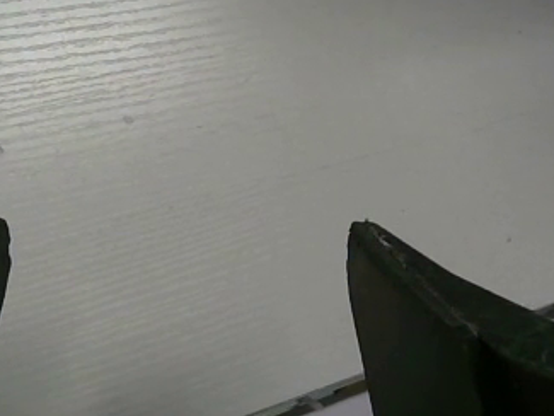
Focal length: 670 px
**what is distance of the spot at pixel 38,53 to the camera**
Estimated at 26.1 centimetres.

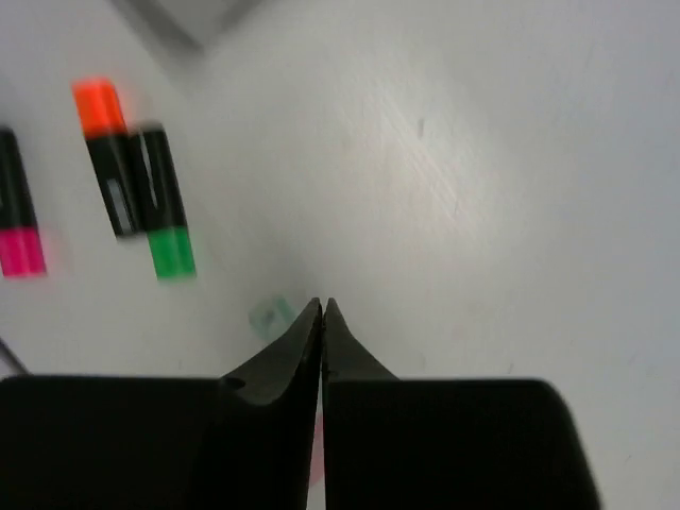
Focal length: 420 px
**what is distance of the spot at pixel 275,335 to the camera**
Estimated at 29.4 centimetres.

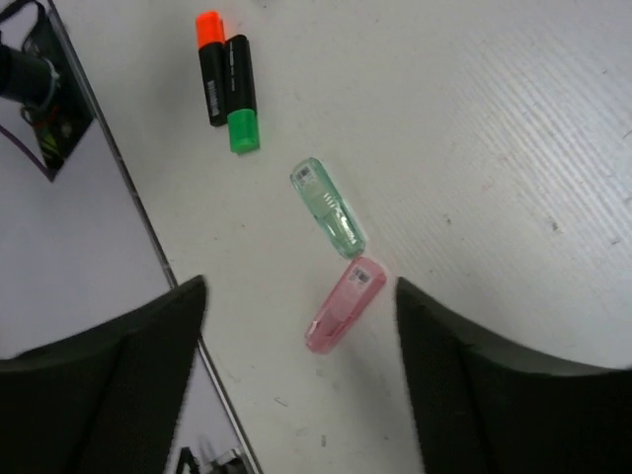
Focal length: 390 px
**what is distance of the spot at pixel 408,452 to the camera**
Estimated at 26.8 centimetres.

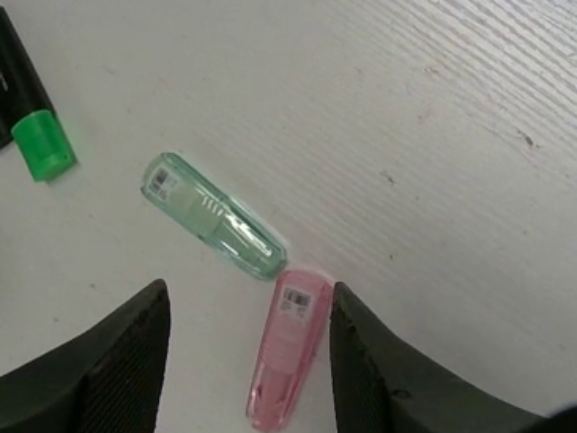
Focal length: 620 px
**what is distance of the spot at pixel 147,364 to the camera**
Estimated at 12.1 centimetres.

